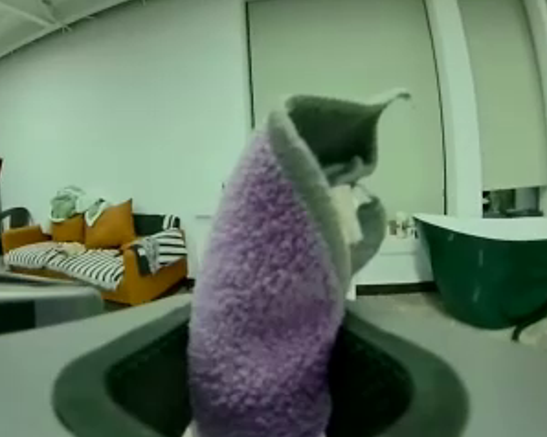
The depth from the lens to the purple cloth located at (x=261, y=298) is 69 mm.
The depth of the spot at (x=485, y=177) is 1910 mm.
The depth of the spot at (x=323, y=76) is 1983 mm.
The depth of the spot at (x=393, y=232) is 2062 mm.
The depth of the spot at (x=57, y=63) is 2211 mm.
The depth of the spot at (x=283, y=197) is 66 mm.
